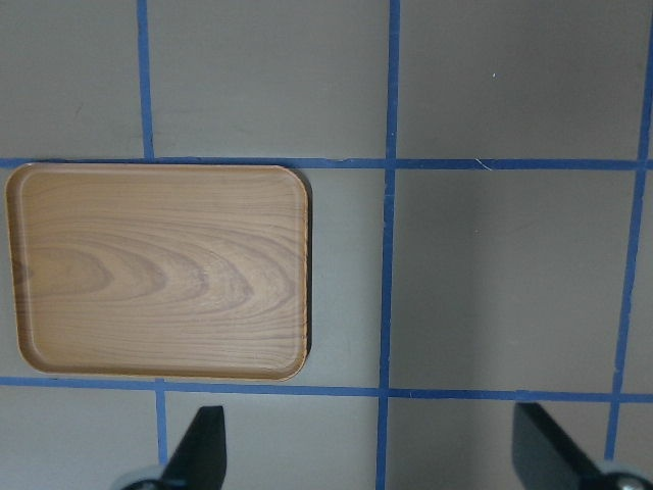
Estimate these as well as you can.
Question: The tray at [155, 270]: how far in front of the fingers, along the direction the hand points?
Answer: 0.333m

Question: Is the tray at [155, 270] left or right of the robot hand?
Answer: left

